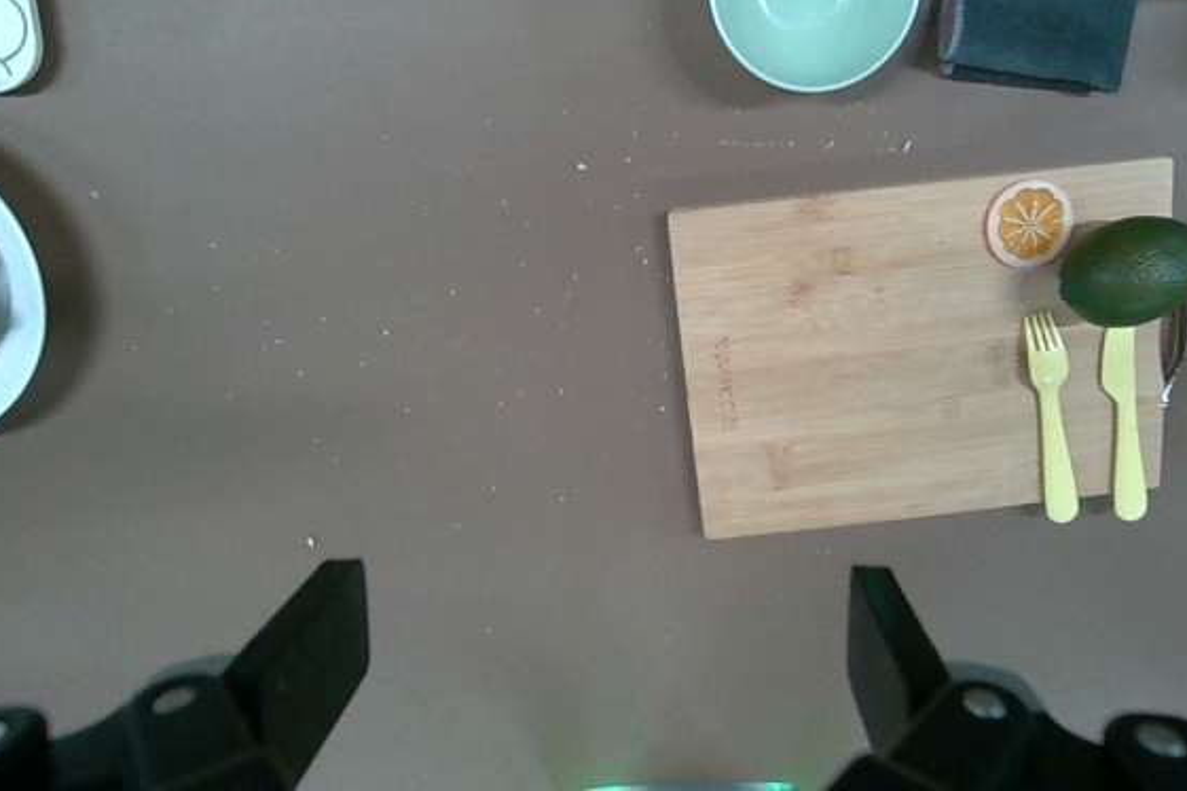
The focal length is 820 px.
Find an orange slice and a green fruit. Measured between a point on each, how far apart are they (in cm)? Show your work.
Orange slice: pixel (1029, 221), depth: about 52.6 cm
Green fruit: pixel (1137, 267), depth: about 48.1 cm
Offset across the image: about 5.4 cm
Depth offset = 52.6 - 48.1 = 4.5 cm
Straight-line distance = sqrt(offset across the image^2 + depth offset^2) = sqrt(5.4^2 + 4.5^2) = 7.0 cm
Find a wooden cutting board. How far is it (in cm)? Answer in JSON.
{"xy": [849, 320], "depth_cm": 54.5}
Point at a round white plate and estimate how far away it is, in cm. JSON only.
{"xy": [13, 358], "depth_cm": 52.7}
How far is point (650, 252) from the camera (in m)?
0.546
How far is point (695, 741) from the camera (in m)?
0.639
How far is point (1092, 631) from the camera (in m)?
0.619
